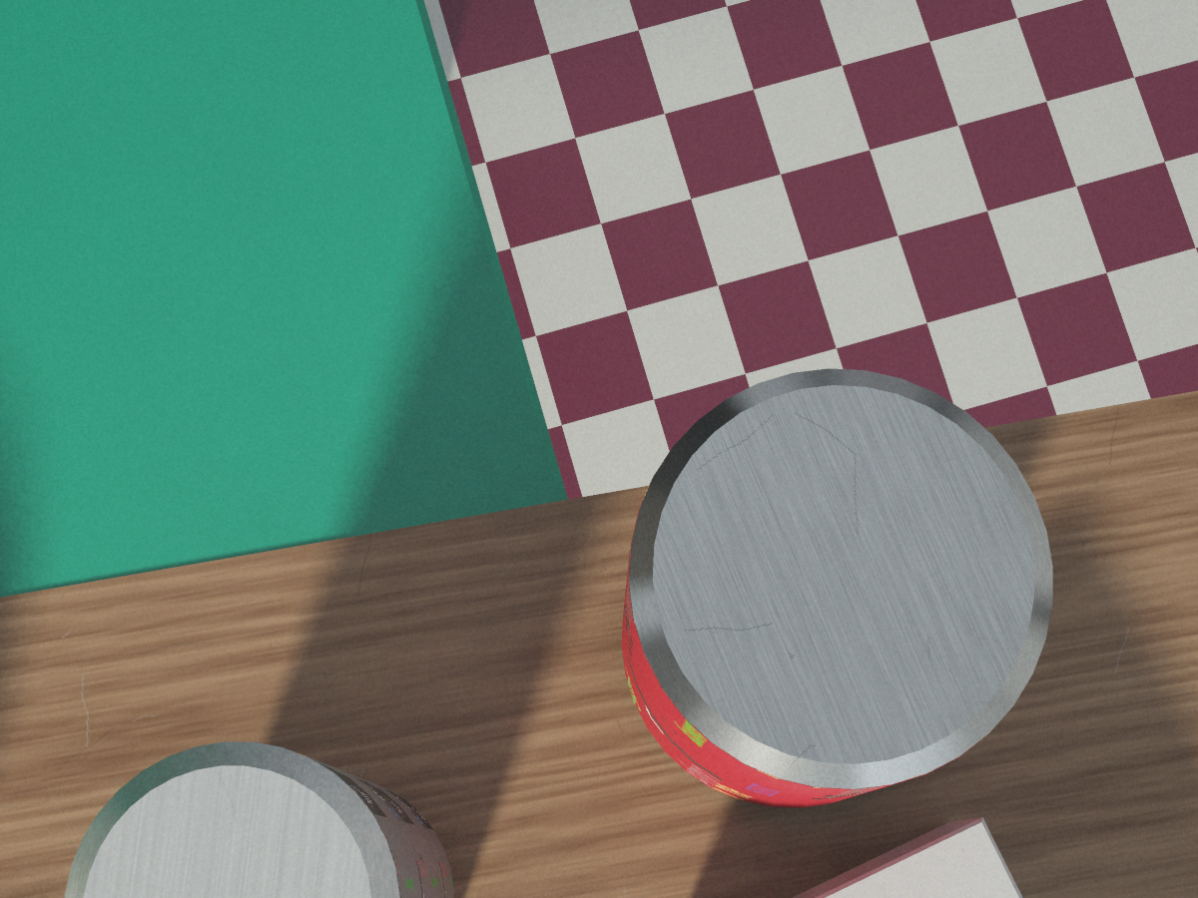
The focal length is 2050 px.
the can located at (832, 589) z-depth: 35.4 cm
point (330, 736) z distance from camera: 45.8 cm
point (945, 489) camera range: 35.7 cm
